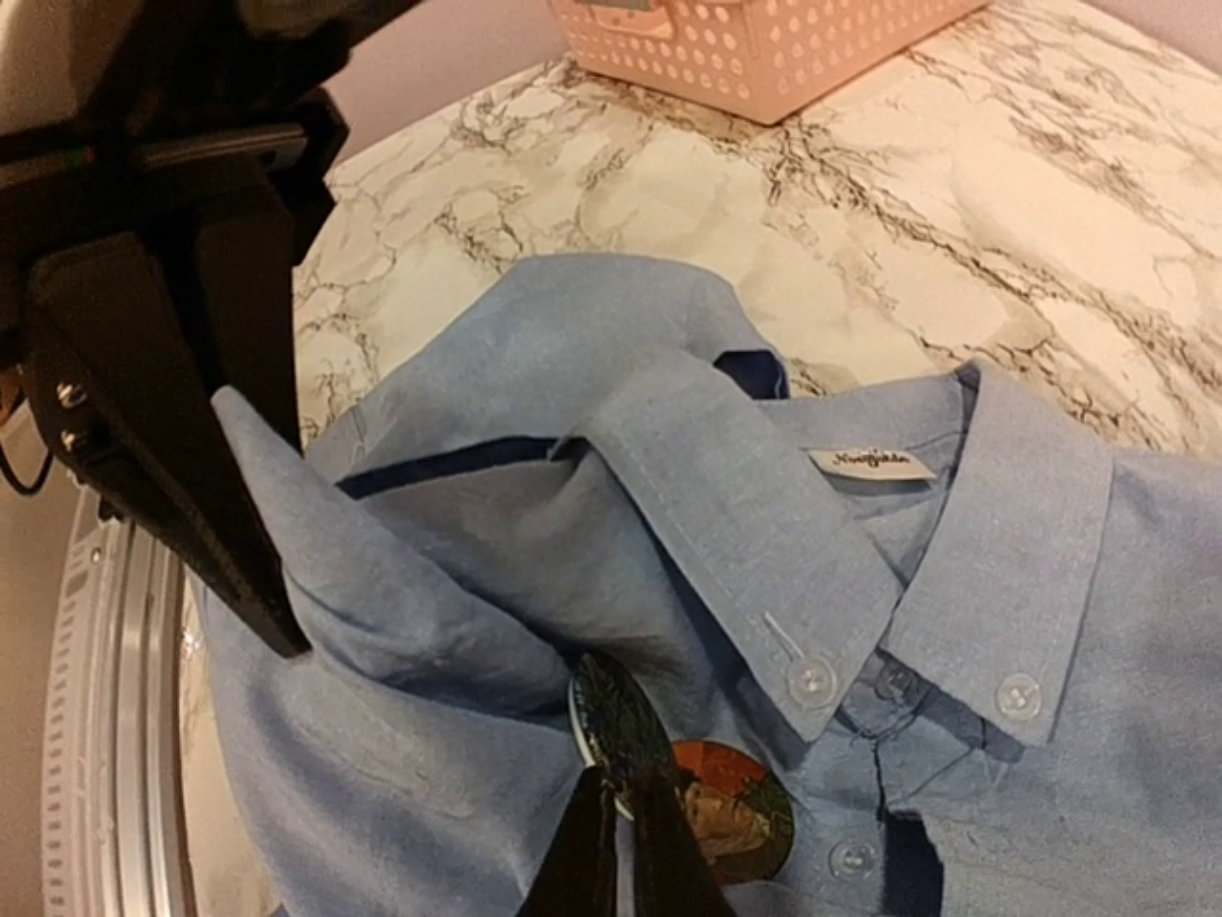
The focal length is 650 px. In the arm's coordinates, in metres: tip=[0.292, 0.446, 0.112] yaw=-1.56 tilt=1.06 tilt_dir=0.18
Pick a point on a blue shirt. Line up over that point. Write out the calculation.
Blue shirt: pixel (974, 650)
Going straight down, the gripper lands at: (621, 791)
Offset right in the picture ≈ 0.070 m
Offset up in the picture ≈ 0.026 m
Picture right, in the arm's axes = (cos(yaw), sin(yaw)) = (cos(-1.56), sin(-1.56)) = (0.011, -1.000)
Picture up, in the arm's axes = (-sin(yaw), cos(yaw)) = (1.000, 0.011)
Move = offset right · picture right + offset up · picture up = 0.070 · (0.011, -1.000) + 0.026 · (1.000, 0.011) = (0.027, -0.070) m
New position = tip + move = (0.292, 0.446) + (0.027, -0.070) = (0.319, 0.376) m
Length of the move = √(0.027² + (-0.070)²) = 0.075 m
Lined up to begin with (within 0.02 m)? 0.075 ≥ 0.02, so no
